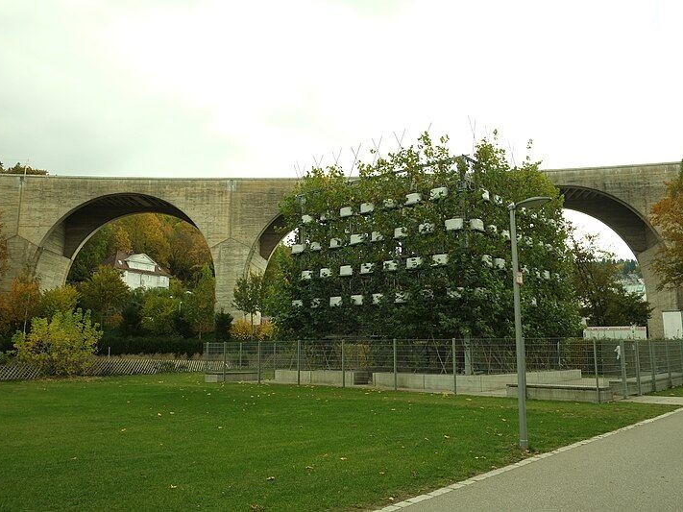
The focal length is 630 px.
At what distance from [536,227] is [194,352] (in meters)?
28.9

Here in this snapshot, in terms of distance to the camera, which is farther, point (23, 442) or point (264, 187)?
point (264, 187)

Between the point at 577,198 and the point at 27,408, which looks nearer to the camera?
the point at 27,408

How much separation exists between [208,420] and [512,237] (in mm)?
7471

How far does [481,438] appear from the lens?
35.5 ft

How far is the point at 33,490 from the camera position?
6.74 meters

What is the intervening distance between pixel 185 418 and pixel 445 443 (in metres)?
6.30

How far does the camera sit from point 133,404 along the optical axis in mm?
17087

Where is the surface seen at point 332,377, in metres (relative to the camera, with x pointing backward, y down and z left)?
(-25.01, 4.84, 0.35)

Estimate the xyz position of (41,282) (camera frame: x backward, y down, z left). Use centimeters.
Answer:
(-5222, 227, 2527)

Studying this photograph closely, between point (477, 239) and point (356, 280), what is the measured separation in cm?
636

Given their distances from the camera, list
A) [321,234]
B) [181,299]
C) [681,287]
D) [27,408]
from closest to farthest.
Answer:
[27,408]
[321,234]
[681,287]
[181,299]

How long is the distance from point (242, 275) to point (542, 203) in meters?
41.4

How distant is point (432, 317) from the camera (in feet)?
79.8

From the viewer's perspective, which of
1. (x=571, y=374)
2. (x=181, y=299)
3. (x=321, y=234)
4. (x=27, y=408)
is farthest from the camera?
(x=181, y=299)

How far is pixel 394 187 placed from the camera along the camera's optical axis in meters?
27.4

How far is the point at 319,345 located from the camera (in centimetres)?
2589

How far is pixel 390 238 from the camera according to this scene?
26.7 m

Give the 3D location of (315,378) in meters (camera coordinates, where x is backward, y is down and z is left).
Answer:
(-25.50, 5.01, 1.06)

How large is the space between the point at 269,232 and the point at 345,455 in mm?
46769

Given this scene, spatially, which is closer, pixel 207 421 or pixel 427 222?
pixel 207 421

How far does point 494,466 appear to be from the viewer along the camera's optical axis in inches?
340

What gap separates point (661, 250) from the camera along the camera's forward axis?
42.0 meters
